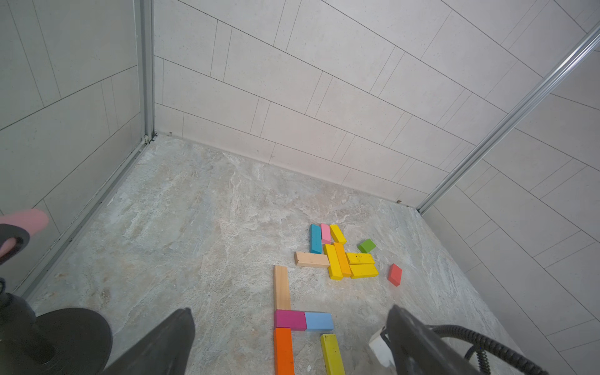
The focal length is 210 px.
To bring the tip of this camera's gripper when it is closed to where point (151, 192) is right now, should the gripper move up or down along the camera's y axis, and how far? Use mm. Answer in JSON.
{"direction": "up", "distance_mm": 60}

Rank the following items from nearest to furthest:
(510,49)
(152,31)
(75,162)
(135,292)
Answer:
(135,292), (75,162), (152,31), (510,49)

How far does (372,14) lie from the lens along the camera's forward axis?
0.539m

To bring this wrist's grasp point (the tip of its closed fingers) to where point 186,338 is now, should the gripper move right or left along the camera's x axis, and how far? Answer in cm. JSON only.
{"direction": "left", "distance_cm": 4.4}

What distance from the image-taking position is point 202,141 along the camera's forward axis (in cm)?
69.1

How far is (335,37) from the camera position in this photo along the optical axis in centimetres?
55.9

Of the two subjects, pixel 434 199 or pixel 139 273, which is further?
pixel 434 199

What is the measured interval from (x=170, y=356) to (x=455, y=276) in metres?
0.877

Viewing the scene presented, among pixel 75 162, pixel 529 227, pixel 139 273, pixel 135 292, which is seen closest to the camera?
pixel 135 292

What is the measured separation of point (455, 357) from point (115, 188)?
1.890ft

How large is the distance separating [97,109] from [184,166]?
199 mm

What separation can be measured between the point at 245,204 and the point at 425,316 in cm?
52.2

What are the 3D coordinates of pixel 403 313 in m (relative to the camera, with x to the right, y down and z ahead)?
(0.044, 0.043, 0.083)

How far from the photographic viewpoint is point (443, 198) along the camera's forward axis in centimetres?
94.1

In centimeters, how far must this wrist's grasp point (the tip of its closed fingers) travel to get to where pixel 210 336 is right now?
30.1

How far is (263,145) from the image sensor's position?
723 mm

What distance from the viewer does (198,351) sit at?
0.999ft

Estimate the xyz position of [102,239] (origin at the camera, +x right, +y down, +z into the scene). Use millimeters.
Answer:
(-325, 68, 360)

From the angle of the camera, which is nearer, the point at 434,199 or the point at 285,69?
the point at 285,69

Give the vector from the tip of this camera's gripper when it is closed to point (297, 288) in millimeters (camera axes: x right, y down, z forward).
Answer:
(12, 130, 345)

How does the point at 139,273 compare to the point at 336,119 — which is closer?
the point at 139,273

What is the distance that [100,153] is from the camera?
17.42 inches

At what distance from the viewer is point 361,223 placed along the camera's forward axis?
70.0 centimetres

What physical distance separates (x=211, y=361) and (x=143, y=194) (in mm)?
342

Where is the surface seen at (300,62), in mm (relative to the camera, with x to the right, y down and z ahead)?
(24, -352, 584)

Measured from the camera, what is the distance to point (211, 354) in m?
0.308

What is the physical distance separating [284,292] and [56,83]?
482mm
